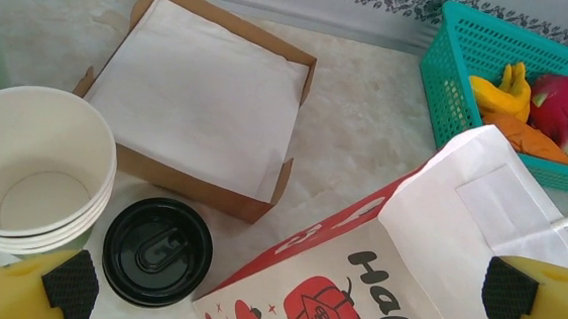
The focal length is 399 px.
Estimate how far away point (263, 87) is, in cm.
46.3
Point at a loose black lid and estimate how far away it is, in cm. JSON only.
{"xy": [157, 249], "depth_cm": 34.9}
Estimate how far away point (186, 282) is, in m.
0.341
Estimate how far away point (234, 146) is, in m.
0.411
